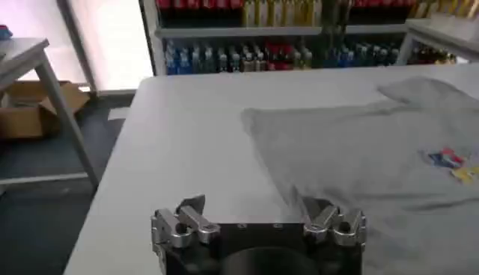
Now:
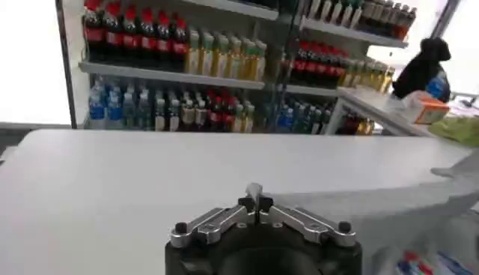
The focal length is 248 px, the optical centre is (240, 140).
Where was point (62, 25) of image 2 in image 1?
[141, 1]
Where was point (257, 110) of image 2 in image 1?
[315, 57]
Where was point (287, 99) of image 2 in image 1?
[346, 42]
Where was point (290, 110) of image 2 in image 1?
[351, 54]
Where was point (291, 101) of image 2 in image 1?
[352, 43]
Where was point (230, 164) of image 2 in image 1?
[286, 93]
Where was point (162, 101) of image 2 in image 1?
[225, 56]
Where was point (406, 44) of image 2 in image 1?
out of view
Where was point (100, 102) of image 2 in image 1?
[174, 62]
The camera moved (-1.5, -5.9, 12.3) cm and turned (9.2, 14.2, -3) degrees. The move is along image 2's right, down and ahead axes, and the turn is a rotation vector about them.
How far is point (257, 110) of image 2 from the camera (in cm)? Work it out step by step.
In image 1: (315, 57)
Lens distortion: small
Corrected for the turn = (315, 57) rotated by (-9.2, -14.2, 3) degrees = (253, 104)
Parallax in y = 104 - 110 = -6 px, too small to triangulate
Estimated depth ≈ 146.3 cm
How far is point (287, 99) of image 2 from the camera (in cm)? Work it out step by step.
In image 1: (346, 42)
Lens distortion: small
Corrected for the turn = (346, 42) rotated by (-9.2, -14.2, 3) degrees = (279, 94)
Parallax in x = 279 - 287 = -8 px, too small to triangulate
Estimated depth ≈ 164.6 cm
